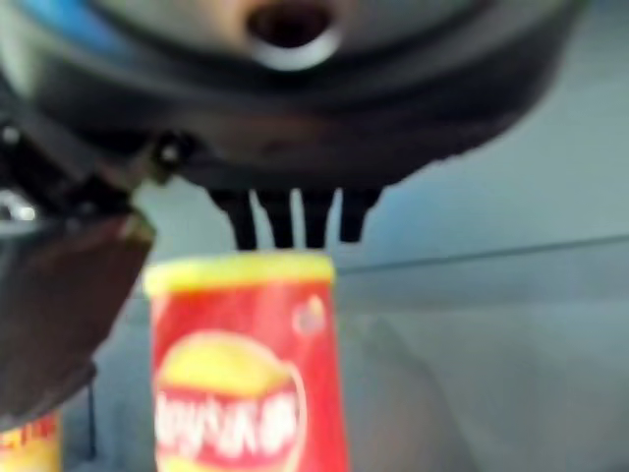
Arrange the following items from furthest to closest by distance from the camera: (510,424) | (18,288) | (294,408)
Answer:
(510,424), (294,408), (18,288)

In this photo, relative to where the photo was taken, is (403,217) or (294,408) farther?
(403,217)

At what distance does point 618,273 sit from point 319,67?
20.3 centimetres

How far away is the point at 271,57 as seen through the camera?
0.141 ft

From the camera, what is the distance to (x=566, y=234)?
17.0 cm

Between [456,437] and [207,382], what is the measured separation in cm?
17.1

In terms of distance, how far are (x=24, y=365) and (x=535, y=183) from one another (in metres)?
0.243

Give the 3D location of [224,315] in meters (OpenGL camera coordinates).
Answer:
(-0.027, -0.021, -0.090)

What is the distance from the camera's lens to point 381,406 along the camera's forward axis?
205 mm

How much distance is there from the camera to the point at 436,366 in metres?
0.193

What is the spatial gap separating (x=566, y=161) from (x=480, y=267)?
7.8cm

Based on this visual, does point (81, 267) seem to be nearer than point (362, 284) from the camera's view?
Yes

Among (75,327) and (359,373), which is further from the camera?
(359,373)

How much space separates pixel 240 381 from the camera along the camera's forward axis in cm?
8.8

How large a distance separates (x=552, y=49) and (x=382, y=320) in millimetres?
186

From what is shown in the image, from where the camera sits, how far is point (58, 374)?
8.5 cm

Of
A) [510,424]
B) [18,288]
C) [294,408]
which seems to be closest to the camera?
[18,288]

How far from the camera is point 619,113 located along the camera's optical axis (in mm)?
164

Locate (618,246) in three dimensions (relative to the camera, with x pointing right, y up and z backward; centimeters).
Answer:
(16.5, 0.0, -15.9)

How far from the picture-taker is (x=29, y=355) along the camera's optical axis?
0.242 feet

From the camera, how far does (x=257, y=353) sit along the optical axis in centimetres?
8.9

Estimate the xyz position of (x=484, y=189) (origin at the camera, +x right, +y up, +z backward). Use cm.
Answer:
(11.0, 3.7, -19.1)

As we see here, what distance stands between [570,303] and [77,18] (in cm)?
22.5
